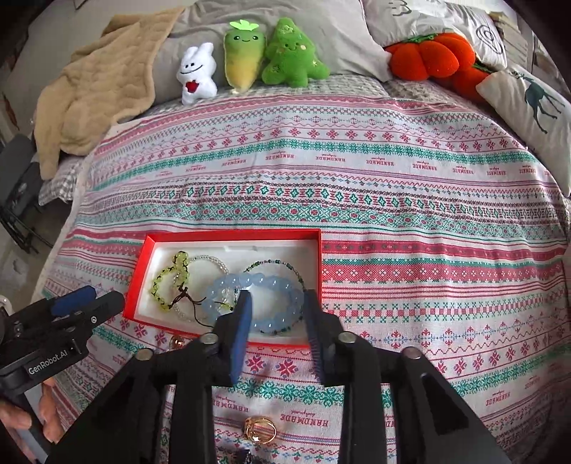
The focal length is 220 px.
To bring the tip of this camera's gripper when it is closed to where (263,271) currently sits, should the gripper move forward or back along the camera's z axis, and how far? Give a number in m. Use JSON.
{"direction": "forward", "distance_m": 0.057}

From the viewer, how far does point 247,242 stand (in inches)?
7.78

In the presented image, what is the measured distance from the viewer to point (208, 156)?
34.2 cm

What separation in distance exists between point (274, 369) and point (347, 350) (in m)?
0.126

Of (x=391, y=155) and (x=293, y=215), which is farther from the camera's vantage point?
(x=391, y=155)

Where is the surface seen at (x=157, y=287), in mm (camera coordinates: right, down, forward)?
(-124, 48, 195)

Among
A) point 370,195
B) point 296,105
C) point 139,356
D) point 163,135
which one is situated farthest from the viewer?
point 163,135

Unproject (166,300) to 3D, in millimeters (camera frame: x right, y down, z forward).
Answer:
(-109, 58, 187)

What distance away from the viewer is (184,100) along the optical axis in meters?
0.492

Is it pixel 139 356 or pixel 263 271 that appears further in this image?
pixel 263 271

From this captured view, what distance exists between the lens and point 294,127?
31.2 centimetres

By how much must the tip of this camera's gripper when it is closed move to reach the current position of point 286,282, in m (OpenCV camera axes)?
(0.005, -0.003, 0.047)

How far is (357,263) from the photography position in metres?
0.215

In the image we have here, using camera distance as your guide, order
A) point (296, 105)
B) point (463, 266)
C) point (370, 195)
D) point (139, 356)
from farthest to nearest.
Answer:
point (296, 105), point (370, 195), point (463, 266), point (139, 356)

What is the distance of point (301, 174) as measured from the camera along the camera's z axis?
0.281 metres

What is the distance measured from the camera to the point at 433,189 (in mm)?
243

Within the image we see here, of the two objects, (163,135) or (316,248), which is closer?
(316,248)

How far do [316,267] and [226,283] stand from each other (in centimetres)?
7.5

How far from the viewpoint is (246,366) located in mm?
175

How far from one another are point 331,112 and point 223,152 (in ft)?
0.633

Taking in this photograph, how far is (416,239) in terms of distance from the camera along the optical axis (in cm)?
20.5

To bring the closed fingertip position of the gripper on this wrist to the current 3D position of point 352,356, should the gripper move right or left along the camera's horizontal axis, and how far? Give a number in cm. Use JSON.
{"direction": "right", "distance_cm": 2.5}

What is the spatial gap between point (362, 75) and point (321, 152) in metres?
0.478

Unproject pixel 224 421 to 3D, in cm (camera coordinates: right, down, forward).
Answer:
(-5.0, 16.7, 14.7)

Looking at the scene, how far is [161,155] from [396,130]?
0.427 meters

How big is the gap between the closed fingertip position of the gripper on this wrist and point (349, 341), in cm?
6.1

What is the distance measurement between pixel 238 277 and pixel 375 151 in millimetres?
260
